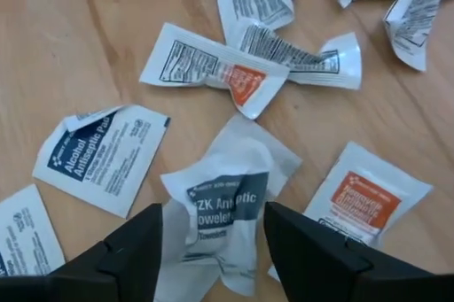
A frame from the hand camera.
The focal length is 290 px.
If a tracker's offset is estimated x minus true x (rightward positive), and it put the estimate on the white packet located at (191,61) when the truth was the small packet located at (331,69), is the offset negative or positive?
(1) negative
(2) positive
1
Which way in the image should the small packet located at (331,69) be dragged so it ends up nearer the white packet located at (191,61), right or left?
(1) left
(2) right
1
